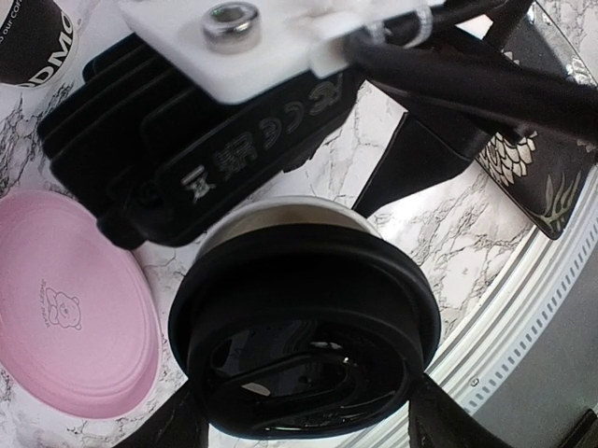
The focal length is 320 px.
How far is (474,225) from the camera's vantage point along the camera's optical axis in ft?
0.793

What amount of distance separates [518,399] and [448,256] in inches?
9.94

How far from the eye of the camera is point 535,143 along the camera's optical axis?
0.228 m

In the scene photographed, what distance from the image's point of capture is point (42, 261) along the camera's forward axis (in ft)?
0.636

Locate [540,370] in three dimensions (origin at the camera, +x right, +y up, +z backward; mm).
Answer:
(298, -176, -294)

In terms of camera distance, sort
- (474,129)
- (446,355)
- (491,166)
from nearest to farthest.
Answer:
(474,129), (491,166), (446,355)

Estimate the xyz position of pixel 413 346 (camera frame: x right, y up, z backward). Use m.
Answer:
(0.031, -0.033, -0.081)

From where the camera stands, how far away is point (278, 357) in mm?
84

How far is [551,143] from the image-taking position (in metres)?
0.230

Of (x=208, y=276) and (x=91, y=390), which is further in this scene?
(x=91, y=390)

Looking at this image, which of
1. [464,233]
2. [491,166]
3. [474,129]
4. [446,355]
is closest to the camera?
[474,129]

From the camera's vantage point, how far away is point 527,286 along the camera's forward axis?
265 mm

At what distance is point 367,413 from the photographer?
0.088 m

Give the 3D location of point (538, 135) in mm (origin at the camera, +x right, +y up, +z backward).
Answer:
(217, 88, -228)

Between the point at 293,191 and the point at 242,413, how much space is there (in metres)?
0.156

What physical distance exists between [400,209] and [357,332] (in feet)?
0.534

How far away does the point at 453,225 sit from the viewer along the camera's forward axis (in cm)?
23.9

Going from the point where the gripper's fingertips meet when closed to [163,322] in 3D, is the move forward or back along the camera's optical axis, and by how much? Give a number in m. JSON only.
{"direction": "forward", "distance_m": 0.128}

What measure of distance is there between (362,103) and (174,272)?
0.183 m

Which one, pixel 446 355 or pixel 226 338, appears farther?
pixel 446 355

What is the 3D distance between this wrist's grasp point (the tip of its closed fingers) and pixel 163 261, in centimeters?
16.2

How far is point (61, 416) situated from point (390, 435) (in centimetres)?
35.0

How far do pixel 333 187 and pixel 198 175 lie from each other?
7.28 inches

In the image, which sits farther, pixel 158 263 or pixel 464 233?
pixel 464 233

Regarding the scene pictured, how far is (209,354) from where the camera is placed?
8.0cm

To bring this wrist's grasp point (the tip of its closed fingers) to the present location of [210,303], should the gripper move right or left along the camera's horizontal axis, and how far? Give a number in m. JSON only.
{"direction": "left", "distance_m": 0.028}

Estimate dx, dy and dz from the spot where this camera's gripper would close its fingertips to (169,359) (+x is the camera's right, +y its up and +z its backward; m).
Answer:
(-0.111, -0.052, -0.134)
